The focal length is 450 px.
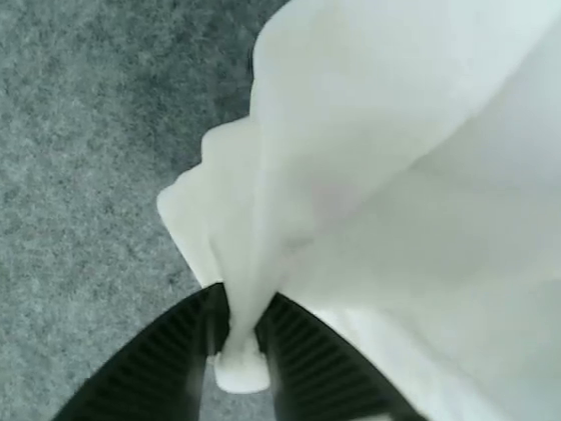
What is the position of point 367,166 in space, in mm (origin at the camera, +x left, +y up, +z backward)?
(-27, 13, -140)

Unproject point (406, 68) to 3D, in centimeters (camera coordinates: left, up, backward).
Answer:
(-3.7, 4.1, -13.5)

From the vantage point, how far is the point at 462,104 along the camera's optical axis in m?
0.139

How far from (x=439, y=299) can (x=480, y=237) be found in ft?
0.078

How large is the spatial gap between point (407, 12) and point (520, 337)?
0.108 m

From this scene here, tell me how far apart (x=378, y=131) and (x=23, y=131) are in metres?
0.122

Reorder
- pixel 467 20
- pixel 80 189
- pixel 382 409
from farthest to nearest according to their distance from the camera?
pixel 80 189, pixel 467 20, pixel 382 409

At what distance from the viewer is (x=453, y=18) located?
0.133m

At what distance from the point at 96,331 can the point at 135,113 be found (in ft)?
0.282

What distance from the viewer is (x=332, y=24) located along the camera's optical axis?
132mm

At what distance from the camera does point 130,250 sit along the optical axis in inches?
6.45

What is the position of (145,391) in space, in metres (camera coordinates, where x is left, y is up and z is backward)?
(0.027, -0.036, -0.087)

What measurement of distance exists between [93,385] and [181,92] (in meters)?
0.096

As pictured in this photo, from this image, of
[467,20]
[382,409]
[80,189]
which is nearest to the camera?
[382,409]

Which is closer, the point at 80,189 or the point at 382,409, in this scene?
the point at 382,409

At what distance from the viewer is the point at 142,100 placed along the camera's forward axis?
0.150 m

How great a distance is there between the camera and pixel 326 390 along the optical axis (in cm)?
9.0

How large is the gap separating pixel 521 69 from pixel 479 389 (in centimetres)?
10.3

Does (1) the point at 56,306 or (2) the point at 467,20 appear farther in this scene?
(1) the point at 56,306

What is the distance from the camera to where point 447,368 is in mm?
153

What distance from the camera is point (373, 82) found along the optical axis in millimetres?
135

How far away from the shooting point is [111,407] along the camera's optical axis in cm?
8.2
